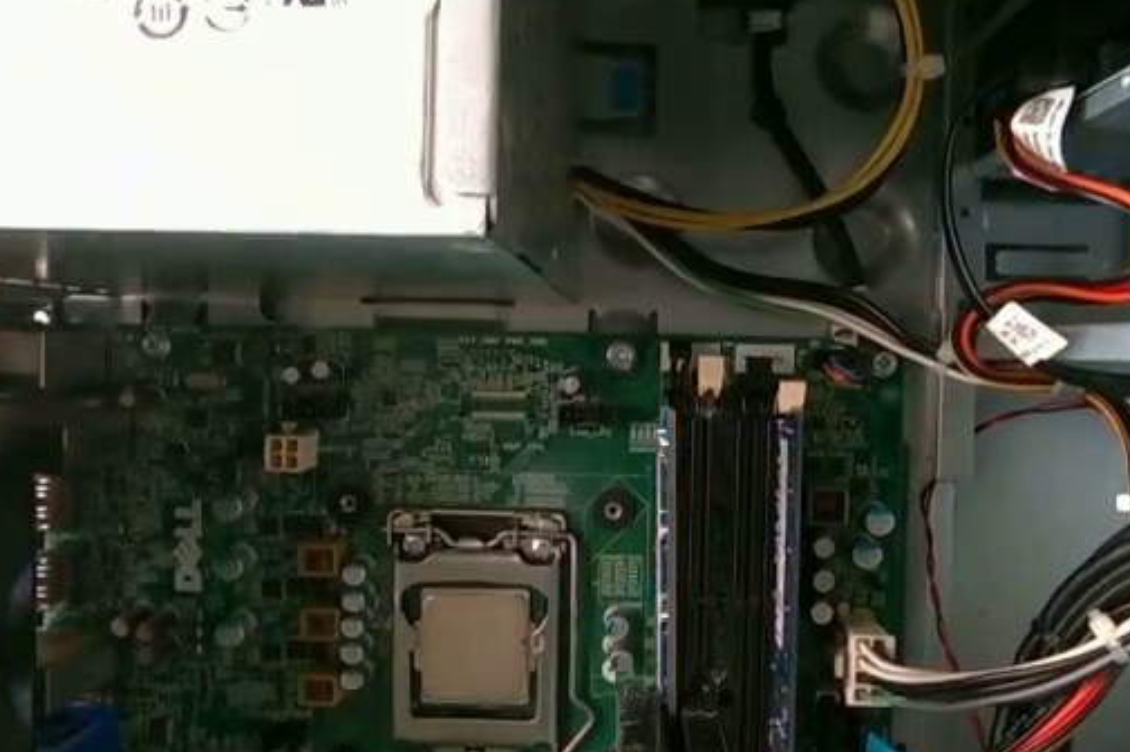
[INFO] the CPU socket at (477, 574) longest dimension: 66 millimeters
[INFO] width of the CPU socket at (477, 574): 45 millimeters
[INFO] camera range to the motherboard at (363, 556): 249 millimeters
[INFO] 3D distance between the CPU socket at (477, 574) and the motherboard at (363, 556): 33 millimeters
